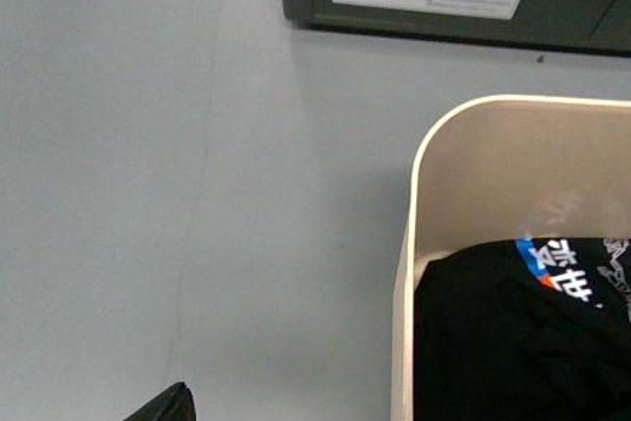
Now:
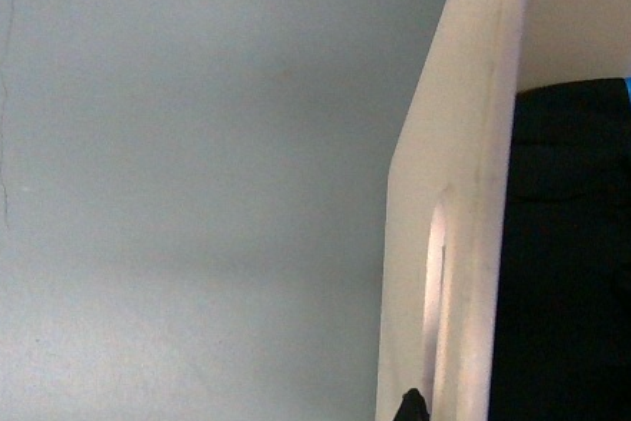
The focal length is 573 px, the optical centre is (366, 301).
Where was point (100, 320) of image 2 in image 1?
[227, 393]
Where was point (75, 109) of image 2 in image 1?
[220, 277]
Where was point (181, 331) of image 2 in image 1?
[273, 400]
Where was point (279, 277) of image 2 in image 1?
[331, 368]
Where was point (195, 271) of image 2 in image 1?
[283, 365]
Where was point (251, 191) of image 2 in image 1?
[315, 320]
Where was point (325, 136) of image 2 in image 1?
[357, 289]
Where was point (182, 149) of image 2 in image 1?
[277, 298]
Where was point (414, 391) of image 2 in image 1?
on the gripper
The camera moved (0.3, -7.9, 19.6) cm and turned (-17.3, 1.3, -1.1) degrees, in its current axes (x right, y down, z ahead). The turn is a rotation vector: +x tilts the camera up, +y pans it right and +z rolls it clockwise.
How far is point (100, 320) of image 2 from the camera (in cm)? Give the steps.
Same point in image 1: (227, 393)
Lens distortion: small
With the camera's turn undone = (227, 393) rotated by (17.3, -1.3, 1.1) degrees = (213, 216)
Disparity in x = 213 − 100 = 113 px
Pixels from centre = 213 − 366 = -153 px
Depth = (focal length × move right − pixels from centre × move ahead) / disparity = (573 × 0.3 − (-153) × 19.6) / 113 = (171.9 − (-2998.8)) / 113 = 3170.7 / 113 = 28.1 cm
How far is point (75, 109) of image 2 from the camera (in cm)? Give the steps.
Same point in image 1: (220, 277)
Lens distortion: small
With the camera's turn undone = (220, 277) rotated by (17.3, -1.3, 1.1) degrees = (199, 92)
Disparity in x = 199 − 75 = 124 px
Pixels from centre = 199 − 366 = -167 px
Depth = (focal length × move right − pixels from centre × move ahead) / disparity = (573 × 0.3 − (-167) × 19.6) / 124 = (171.9 − (-3273.2)) / 124 = 3445.1 / 124 = 27.8 cm
